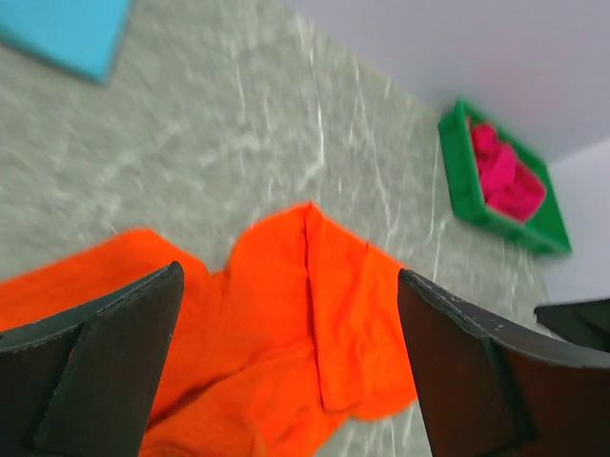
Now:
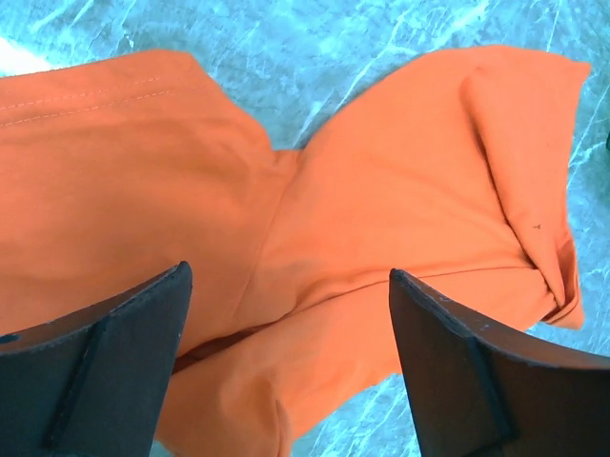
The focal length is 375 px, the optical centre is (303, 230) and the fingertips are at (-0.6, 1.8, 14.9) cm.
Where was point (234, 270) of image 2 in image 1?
[200, 342]
